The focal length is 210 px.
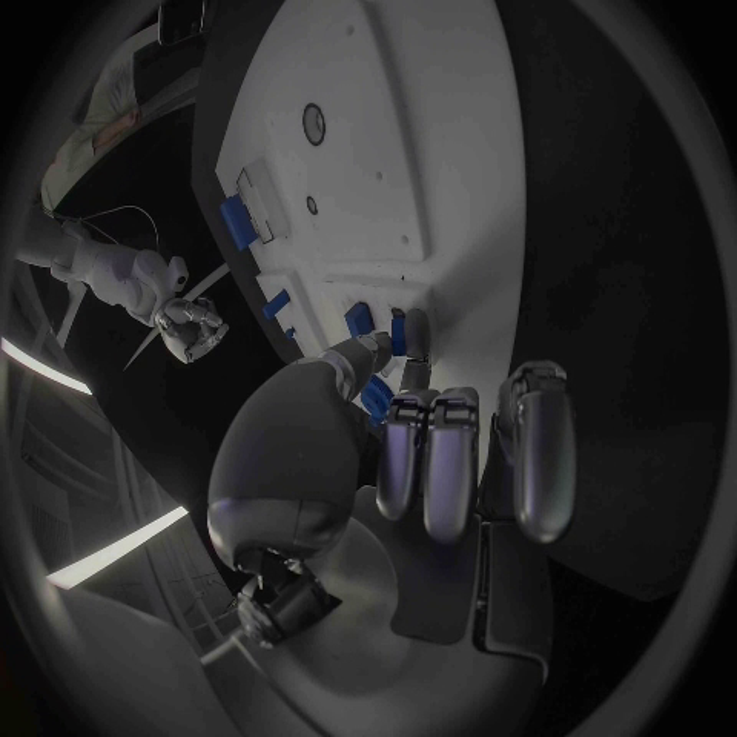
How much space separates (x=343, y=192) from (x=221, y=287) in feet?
5.49

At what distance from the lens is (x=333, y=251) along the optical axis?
0.15m

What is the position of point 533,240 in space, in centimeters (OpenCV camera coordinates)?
(7.3, -4.6, 7.1)

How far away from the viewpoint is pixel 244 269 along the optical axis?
44.0cm

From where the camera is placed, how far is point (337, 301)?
195mm

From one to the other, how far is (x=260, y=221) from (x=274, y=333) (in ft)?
1.47

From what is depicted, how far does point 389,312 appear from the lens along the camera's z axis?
152 millimetres

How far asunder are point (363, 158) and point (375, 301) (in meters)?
0.08

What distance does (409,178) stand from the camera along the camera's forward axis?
0.269 feet

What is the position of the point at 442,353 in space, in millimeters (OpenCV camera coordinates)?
(52, -9, 148)

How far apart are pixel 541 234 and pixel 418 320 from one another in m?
0.08

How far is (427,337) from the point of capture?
12.6cm

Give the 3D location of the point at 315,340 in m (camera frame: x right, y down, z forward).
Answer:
(-0.079, -0.034, 0.291)

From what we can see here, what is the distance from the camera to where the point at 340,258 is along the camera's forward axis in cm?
15.4

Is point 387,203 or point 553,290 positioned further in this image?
point 387,203

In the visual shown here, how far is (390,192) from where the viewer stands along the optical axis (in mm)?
92

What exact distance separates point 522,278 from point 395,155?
0.07 m

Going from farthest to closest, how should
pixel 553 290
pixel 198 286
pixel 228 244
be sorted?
pixel 198 286, pixel 228 244, pixel 553 290

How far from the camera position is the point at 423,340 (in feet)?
0.41

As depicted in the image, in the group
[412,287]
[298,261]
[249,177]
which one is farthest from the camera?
[298,261]

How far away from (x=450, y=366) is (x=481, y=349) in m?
0.03

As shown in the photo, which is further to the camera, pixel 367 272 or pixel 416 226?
pixel 367 272
